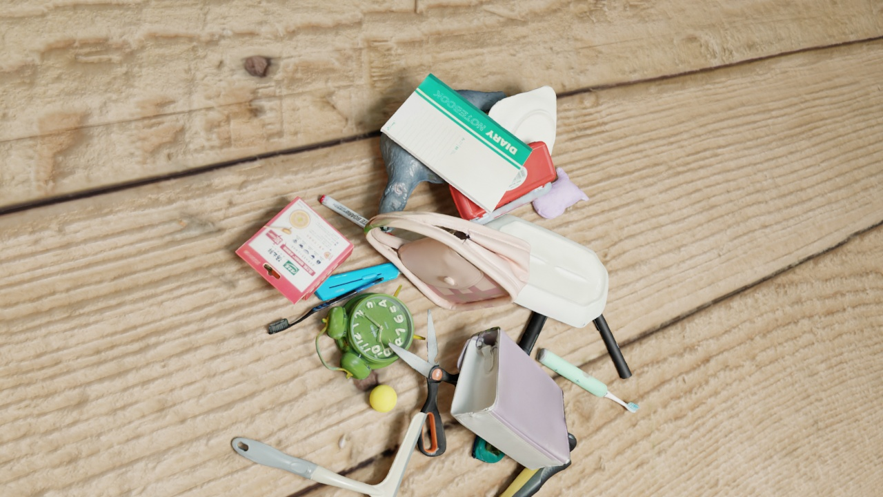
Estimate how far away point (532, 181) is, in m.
1.012
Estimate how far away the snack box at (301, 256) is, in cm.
91.5
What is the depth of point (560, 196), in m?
1.143
